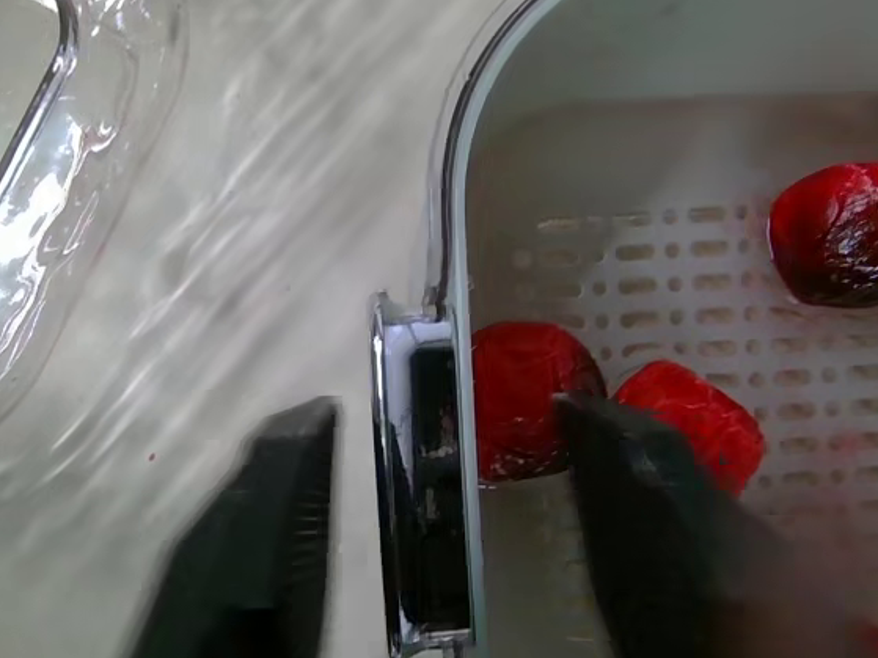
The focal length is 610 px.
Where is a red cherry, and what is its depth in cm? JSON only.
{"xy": [526, 363], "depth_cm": 10.9}
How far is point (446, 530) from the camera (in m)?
0.080
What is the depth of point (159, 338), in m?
0.153
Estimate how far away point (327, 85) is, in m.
0.158
